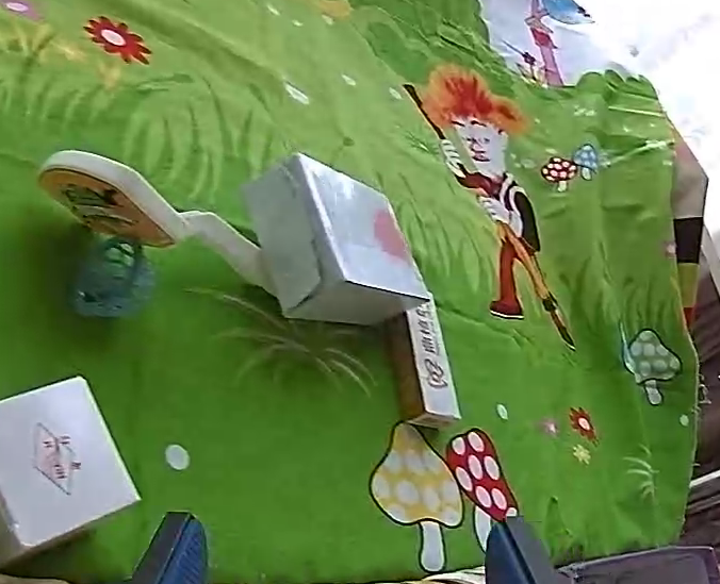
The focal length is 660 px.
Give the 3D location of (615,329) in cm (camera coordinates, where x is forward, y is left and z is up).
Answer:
(52.4, -21.5, -2.8)

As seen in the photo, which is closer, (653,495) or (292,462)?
(292,462)

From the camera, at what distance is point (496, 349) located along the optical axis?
428 mm

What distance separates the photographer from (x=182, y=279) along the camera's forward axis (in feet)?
0.91

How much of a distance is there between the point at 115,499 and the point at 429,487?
0.18m

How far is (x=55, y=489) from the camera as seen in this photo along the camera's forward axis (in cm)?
16.2

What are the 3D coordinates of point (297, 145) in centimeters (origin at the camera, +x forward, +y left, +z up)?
(38.2, 3.6, 8.7)

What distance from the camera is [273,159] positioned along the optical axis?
359mm

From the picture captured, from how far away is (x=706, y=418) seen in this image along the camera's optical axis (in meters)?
1.32

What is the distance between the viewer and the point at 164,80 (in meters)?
0.33

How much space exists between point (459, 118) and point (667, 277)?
23.8 cm

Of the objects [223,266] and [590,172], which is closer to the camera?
[223,266]

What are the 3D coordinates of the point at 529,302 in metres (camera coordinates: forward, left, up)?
(0.500, -0.132, -0.007)

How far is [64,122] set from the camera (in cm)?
26.9

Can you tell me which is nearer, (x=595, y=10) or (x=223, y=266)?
(x=223, y=266)

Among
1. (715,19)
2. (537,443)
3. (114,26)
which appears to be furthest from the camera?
(715,19)

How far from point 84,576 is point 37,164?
16.7 cm

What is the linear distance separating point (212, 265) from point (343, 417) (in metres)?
0.09

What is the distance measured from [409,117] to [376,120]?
5.0cm

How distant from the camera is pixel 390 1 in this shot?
0.55m

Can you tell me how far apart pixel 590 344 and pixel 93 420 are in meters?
0.44

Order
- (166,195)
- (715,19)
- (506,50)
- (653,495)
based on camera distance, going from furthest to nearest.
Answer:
(715,19), (506,50), (653,495), (166,195)

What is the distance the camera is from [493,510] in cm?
34.8
